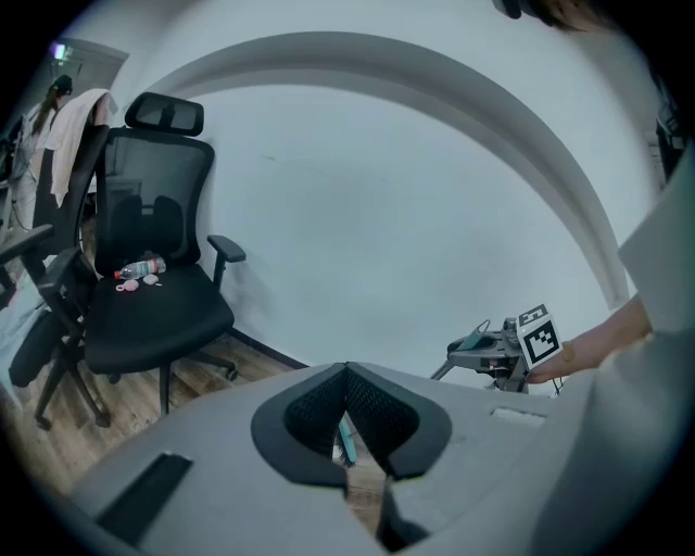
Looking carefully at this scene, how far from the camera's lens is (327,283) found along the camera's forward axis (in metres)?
0.661

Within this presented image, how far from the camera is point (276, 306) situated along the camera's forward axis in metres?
0.744

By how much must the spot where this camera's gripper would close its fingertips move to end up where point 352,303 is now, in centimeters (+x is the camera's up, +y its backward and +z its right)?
(-4.5, -56.2, 1.9)

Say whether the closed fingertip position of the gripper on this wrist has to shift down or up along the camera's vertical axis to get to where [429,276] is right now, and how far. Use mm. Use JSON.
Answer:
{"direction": "up", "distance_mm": 66}

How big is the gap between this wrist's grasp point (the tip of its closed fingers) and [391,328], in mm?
623

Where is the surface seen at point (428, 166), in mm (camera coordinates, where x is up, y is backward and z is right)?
(384, -458, 280)

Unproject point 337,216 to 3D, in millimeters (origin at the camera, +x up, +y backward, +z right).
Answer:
(227, -567, -31)

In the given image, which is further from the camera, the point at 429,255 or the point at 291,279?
the point at 291,279

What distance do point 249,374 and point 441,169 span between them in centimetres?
124.0

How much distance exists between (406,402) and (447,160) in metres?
0.681

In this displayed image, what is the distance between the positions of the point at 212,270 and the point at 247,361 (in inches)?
20.70

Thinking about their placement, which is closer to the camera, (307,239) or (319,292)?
(307,239)

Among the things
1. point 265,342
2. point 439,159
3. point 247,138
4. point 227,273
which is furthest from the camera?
point 265,342

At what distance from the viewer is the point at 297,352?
827mm

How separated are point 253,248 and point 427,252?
70.8cm

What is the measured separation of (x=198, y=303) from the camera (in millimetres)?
465

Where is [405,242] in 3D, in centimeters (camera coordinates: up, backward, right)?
(13.2, -55.8, 21.2)

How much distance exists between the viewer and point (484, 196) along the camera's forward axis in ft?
1.477

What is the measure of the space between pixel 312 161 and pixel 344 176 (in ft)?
0.446

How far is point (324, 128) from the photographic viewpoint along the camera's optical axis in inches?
18.25

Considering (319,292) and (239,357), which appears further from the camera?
(239,357)

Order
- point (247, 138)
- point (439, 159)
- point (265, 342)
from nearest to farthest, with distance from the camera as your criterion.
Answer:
point (439, 159) → point (247, 138) → point (265, 342)

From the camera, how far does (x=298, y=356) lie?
838 millimetres

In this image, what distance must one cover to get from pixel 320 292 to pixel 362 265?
0.682 ft

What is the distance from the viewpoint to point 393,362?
29.40 inches

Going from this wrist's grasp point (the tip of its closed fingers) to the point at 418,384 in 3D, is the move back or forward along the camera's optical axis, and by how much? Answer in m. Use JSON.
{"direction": "back", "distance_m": 0.039}

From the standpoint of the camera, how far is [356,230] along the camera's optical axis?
1.880 ft
